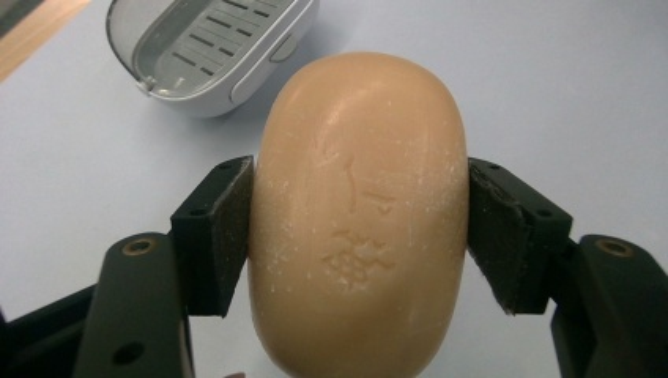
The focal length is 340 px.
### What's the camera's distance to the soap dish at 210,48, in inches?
8.2 in

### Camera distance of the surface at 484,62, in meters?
0.229 m

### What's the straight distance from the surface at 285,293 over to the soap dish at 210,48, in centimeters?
18.1 cm

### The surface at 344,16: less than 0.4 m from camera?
Yes

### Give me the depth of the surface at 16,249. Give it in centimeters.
21.7 cm

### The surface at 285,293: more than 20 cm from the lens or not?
No

